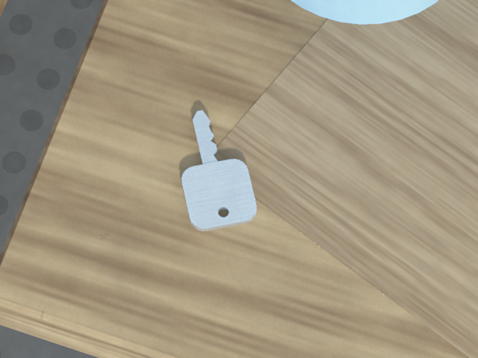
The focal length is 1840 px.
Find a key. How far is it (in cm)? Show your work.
Pixel: (216, 186)
Edges: (182, 176), (243, 162)
Apparent size = √((243 - 182)² + (176 - 162)²) = 63 px
Physical size ≈ 2.3 cm
Distance = focal length × physical size / apparent size = 1840 × 2.3 / 63 = 67.2 cm
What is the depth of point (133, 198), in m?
0.676
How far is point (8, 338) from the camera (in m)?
1.349
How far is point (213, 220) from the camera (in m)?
0.670
